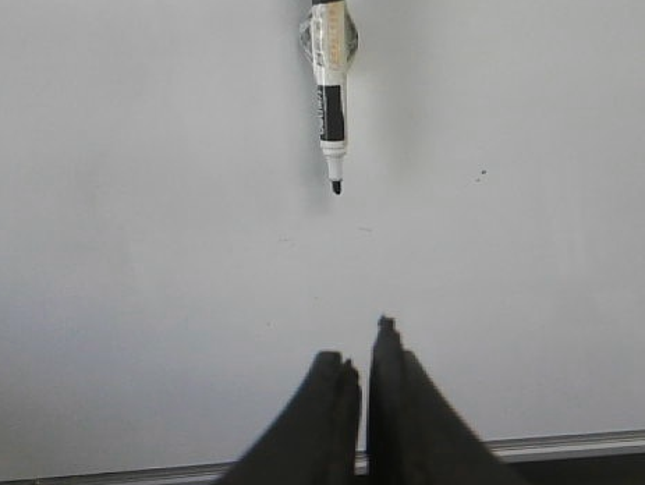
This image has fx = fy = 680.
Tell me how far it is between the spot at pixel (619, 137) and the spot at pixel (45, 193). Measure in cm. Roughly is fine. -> 32cm
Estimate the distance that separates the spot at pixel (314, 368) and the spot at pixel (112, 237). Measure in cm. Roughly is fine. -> 31cm
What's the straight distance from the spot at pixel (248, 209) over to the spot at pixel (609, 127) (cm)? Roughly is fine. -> 21cm
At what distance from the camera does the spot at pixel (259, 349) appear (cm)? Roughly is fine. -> 42cm
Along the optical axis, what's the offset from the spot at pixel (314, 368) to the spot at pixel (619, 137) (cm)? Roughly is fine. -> 26cm
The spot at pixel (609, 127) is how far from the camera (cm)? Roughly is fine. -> 37cm
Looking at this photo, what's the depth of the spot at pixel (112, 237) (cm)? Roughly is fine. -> 40cm
